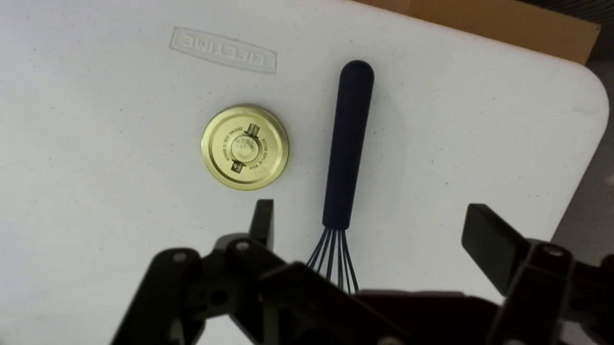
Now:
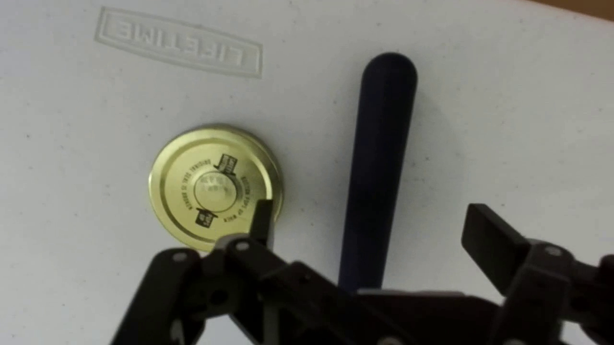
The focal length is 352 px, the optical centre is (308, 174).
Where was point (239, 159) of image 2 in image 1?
[260, 127]
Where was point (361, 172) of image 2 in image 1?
[339, 135]
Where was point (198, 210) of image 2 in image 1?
[233, 160]
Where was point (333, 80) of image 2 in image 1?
[322, 77]
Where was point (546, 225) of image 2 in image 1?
[461, 175]
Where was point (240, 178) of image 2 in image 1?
[261, 140]
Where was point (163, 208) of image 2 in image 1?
[210, 160]
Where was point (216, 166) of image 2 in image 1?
[245, 131]
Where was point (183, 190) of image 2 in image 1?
[223, 147]
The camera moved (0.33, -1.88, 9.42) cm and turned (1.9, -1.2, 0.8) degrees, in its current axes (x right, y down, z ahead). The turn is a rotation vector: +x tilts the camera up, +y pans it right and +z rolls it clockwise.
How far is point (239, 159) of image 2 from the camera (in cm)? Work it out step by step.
Same point in image 1: (260, 127)
Lens distortion: small
Corrected for the turn = (260, 127) rotated by (-1.9, 1.2, -0.8) degrees = (267, 140)
Parallax in x = 267 - 239 = 28 px
Pixels from centre = 267 - 308 = -41 px
Depth = (focal length × move right - pixels from centre × move ahead) / parallax = (352 × 0.33 - (-41) × 9.42) / 28 = (116.16 - (-386.22)) / 28 = 502.38 / 28 = 17.9 cm
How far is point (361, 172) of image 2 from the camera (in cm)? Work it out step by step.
Same point in image 1: (339, 135)
Lens distortion: small
Corrected for the turn = (339, 135) rotated by (-1.9, 1.2, -0.8) degrees = (346, 146)
Parallax in y = 146 - 172 = -26 px
Pixels from centre = 146 - 174 = -28 px
Depth = (focal length × move down - pixels from centre × move ahead) / parallax = (352 × (-1.88) - (-28) × 9.42) / (-26) = (-661.76 - (-263.76)) / (-26) = -398 / (-26) = 15.3 cm
